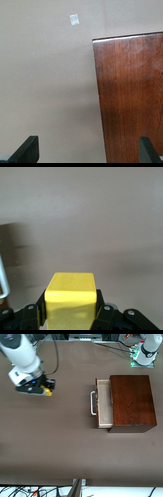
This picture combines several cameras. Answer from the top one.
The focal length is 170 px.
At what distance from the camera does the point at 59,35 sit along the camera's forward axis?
0.534 metres

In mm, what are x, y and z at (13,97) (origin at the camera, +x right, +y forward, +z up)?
(-224, 591, -53)

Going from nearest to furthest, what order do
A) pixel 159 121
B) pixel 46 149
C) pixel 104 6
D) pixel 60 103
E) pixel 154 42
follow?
pixel 154 42 → pixel 159 121 → pixel 104 6 → pixel 60 103 → pixel 46 149

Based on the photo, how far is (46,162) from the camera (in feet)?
2.053

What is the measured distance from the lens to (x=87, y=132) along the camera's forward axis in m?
0.587

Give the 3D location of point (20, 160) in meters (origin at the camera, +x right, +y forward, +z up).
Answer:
(-0.042, 0.124, -0.054)

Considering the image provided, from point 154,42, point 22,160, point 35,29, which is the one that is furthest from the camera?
point 35,29

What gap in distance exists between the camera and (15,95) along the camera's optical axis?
58.9 centimetres

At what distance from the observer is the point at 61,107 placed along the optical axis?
57.9 centimetres

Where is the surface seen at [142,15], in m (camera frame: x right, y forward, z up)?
(0.186, 0.493, 0.201)

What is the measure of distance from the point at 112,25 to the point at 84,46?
0.105m

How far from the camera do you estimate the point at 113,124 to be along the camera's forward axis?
35.2 centimetres

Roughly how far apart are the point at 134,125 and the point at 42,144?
0.383 metres

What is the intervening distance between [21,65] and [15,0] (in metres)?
0.197

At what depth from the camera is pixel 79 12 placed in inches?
20.21

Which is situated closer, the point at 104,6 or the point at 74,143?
the point at 104,6

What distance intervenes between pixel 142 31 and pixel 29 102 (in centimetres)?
42.8

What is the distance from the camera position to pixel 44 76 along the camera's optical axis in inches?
22.24

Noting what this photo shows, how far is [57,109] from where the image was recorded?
583 millimetres

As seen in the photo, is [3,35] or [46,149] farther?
[46,149]

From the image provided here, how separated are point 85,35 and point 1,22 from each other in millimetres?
263

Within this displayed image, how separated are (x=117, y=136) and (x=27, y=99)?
0.346 m

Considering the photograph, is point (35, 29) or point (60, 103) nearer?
point (35, 29)
